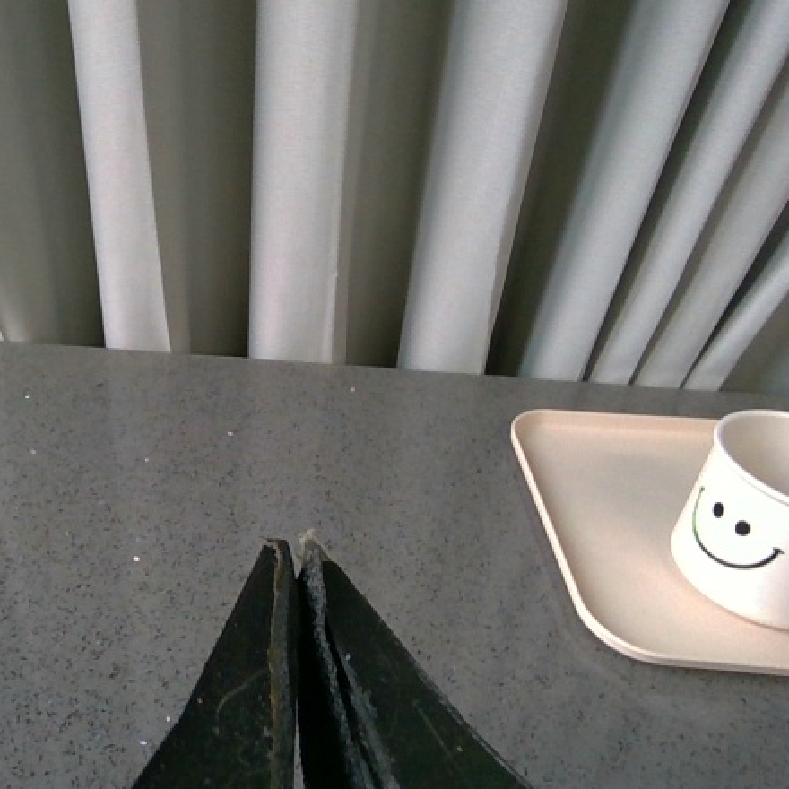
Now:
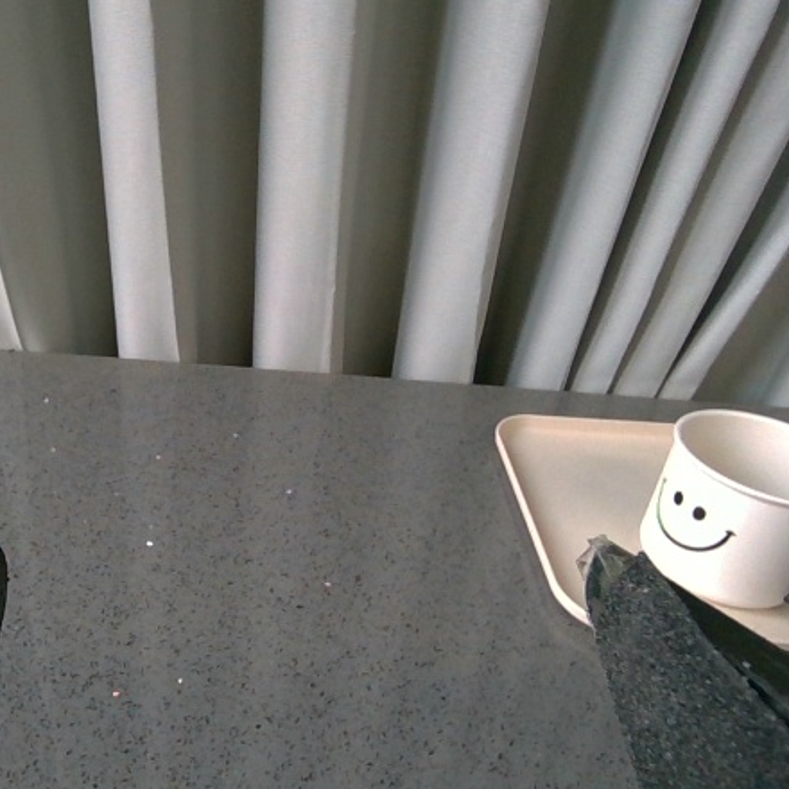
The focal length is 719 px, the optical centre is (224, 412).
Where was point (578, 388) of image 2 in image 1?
[597, 378]
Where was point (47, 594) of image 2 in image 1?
[23, 618]
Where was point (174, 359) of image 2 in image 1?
[165, 348]
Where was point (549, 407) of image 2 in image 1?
[567, 400]
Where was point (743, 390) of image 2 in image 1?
[773, 379]
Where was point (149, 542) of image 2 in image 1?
[136, 557]
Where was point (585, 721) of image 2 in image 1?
[618, 764]
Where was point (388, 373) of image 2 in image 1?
[393, 363]
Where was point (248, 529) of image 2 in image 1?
[243, 542]
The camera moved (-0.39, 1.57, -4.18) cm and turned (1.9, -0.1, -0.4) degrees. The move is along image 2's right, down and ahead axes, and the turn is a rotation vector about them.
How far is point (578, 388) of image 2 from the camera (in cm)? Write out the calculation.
Match in image 1: (597, 378)
Lens distortion: small
Corrected for the turn = (597, 378) rotated by (-1.9, 0.1, 0.4) degrees = (598, 404)
Shift in x = 598 - 578 = 20 px
Pixels from centre = 598 - 224 = 374 px
Depth = (focal length * move right - pixels from centre * move ahead) / shift = (719 * (-0.39) - 374 * (-4.18)) / 20 = (-280.41 - (-1563.32)) / 20 = 1282.91 / 20 = 64.1 cm
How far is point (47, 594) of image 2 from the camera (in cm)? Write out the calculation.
Match in image 1: (23, 618)
Lens distortion: small
Corrected for the turn = (23, 618) rotated by (-1.9, 0.1, 0.4) degrees = (21, 643)
Shift in y = 643 - 594 = 49 px
Pixels from centre = 643 - 412 = 231 px
Depth = (focal length * move down - pixels from centre * move ahead) / shift = (719 * 1.57 - 231 * (-4.18)) / 49 = (1128.83 - (-965.58)) / 49 = 2094.41 / 49 = 42.7 cm
